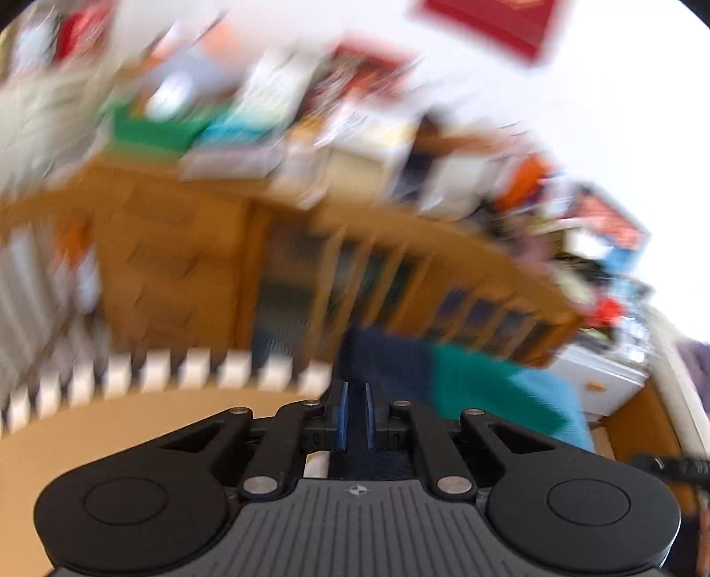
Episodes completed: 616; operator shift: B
distance camera the spot at pixel column 290, row 100
A rough figure will do. Reply in plain English. I'd say 535mm.
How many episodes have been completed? 616 episodes
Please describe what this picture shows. The picture shows a dark robotic gripper in the foreground of a room, with a tan surface edged in black and white and blurred wooden furniture piled with assorted items behind it.
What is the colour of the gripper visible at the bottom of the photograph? The gripper is black and dark grey.
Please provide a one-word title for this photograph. Clutter
